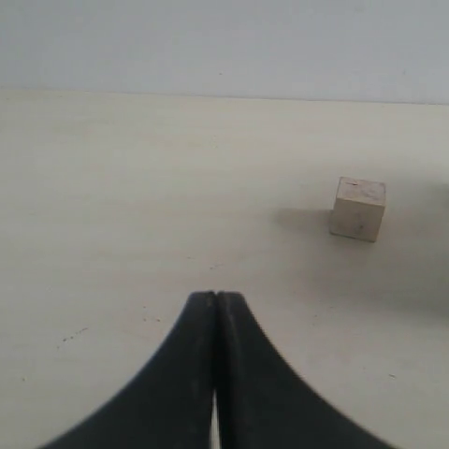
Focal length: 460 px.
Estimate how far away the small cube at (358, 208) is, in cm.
41.9
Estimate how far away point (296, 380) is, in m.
0.08
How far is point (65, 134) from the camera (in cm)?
56.6
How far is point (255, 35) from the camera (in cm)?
61.6
